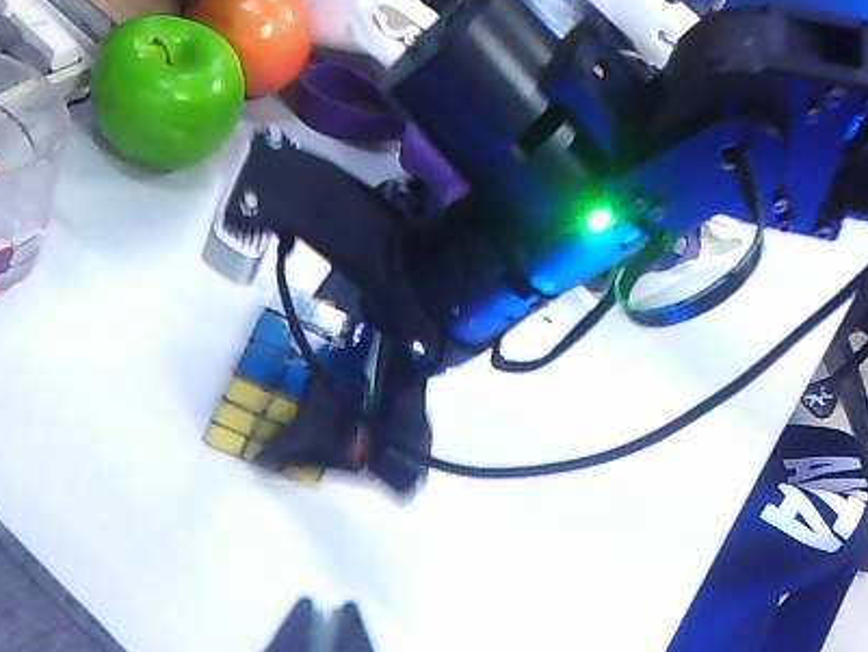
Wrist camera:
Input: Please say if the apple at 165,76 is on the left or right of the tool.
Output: left
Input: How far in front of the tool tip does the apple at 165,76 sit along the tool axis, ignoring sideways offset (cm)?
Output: 41.0
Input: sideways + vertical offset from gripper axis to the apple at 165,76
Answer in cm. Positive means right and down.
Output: (-12.5, 10.0)
